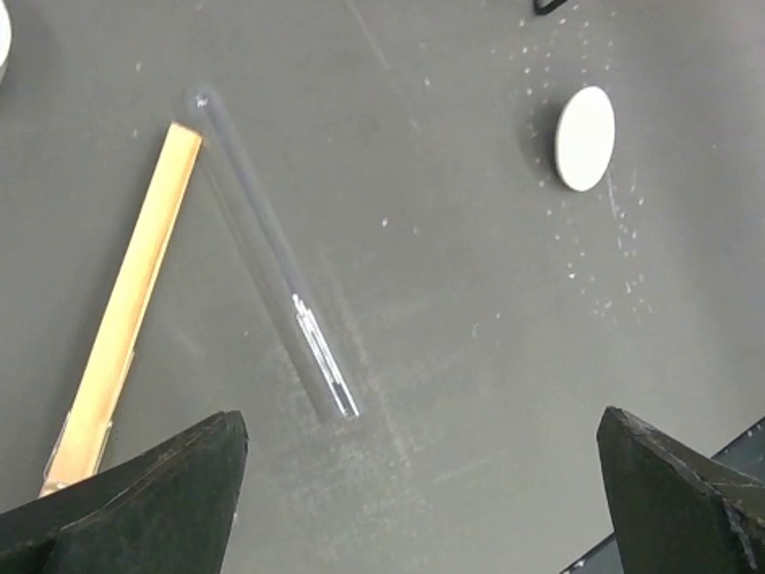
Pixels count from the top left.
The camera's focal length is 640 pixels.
(1) In the wrist camera image, does the small white round disc at pixel (585, 140) need to be moved right or left to be at the wooden stick at pixel (73, 464)?
Solution: left
(2) depth check: moving the wooden stick at pixel (73, 464) to the small white round disc at pixel (585, 140), does it go closer to the camera or farther from it?
Solution: farther
(3) In image coordinates, must the wooden stick at pixel (73, 464) move up or down to reach the small white round disc at pixel (585, 140)?
Solution: up
